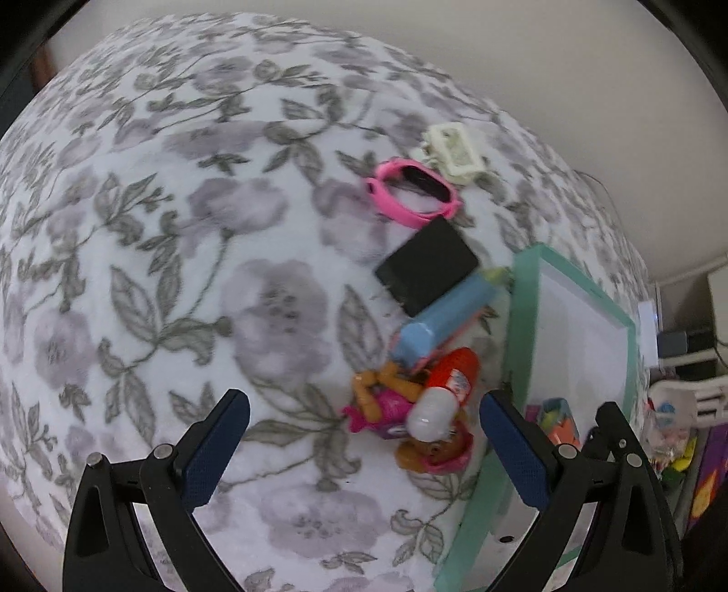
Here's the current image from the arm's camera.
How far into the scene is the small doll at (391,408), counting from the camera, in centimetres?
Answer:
about 13.2 cm
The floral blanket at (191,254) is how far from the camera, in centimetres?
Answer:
about 14.2 cm
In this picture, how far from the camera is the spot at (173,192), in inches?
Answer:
about 5.6 in
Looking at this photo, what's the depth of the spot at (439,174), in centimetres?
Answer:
about 19.8 cm
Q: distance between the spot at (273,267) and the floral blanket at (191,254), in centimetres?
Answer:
about 5.2 cm
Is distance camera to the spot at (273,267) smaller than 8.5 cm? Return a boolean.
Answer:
false
